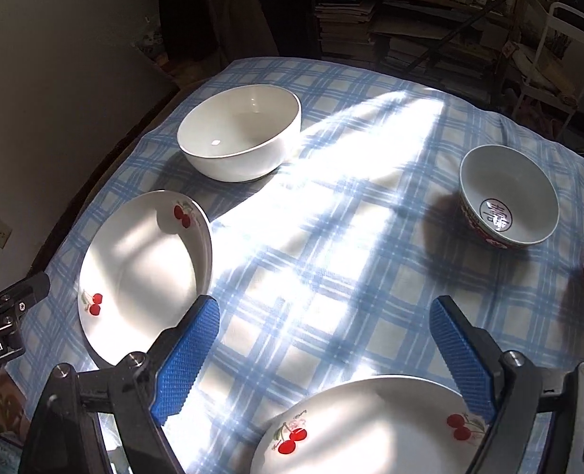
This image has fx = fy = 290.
[request] Camera-to-surface at x=420, y=333 range? (Unit: centimeters) Digits only.
[reply] 21.9
[request] Tell me which of the surface at x=105, y=292 and the surface at x=541, y=112 is more distant from the lens.
[reply] surface at x=541, y=112
[request] Work out how far the surface at x=399, y=343 is from the camera's viewpoint. (Unit: centimeters) Digits only.
[reply] 21.9
[request] Which lies at a shorter distance from the camera: the surface at x=238, y=206 or the surface at x=84, y=223?
[reply] surface at x=238, y=206
